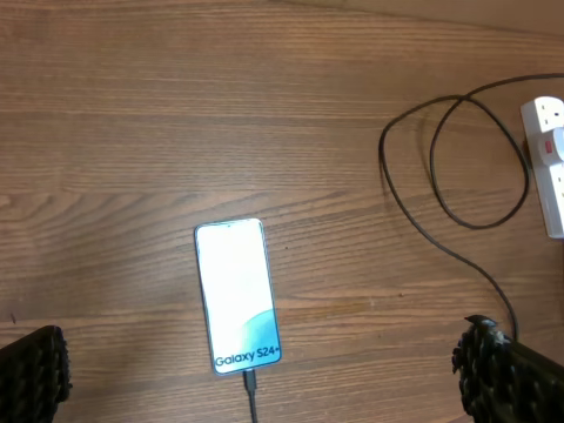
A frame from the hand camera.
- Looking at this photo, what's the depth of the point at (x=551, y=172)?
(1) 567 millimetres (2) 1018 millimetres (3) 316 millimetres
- (1) 567 millimetres
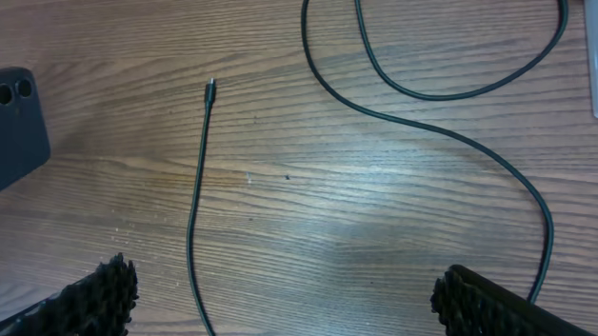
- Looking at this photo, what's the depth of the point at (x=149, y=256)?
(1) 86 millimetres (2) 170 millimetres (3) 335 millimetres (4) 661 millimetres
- (3) 335 millimetres
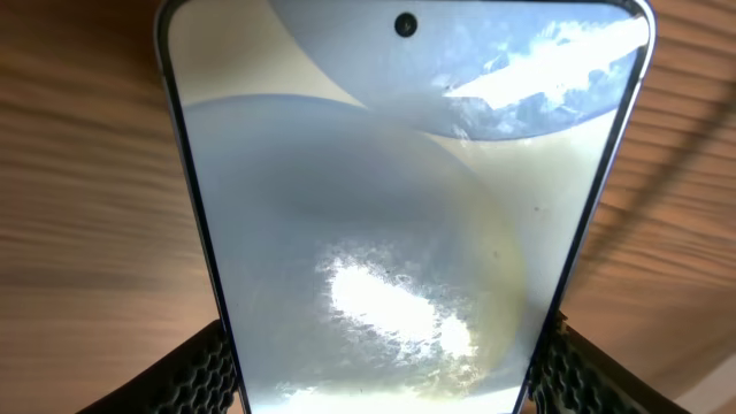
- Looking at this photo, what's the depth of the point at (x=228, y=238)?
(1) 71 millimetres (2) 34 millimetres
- (1) 71 millimetres
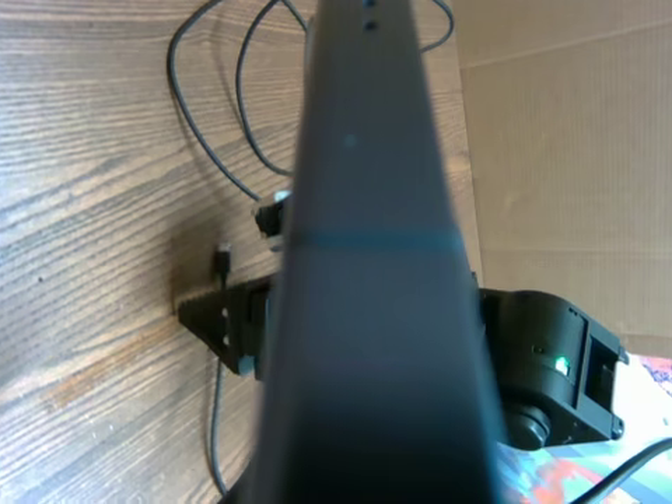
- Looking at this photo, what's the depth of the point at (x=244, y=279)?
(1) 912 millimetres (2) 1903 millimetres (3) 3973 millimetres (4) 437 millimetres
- (4) 437 millimetres
